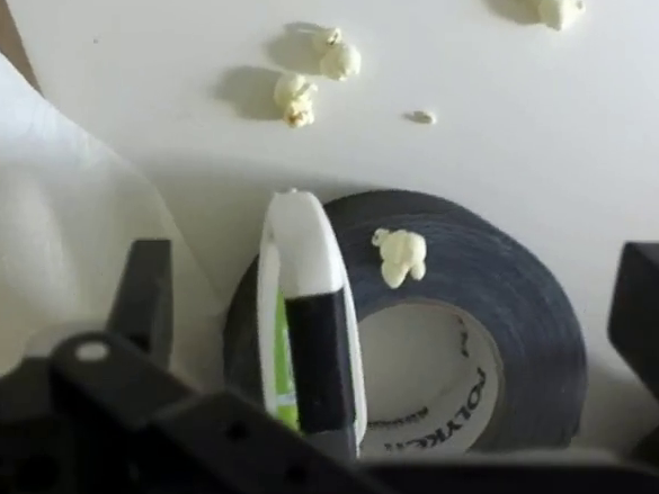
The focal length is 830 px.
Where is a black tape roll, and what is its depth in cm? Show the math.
Location: (486, 279)
Edge pixels: (363, 193), (576, 432)
Apparent size = √((576 − 363)² + (432 − 193)²) = 320 px
Physical size ≈ 13.7 cm
Distance = focal length × physical size ÷ apparent size = 830 × 13.7 ÷ 320 = 35.5 cm
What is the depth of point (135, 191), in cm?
37.0
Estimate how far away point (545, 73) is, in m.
0.375
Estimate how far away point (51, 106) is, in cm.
36.2
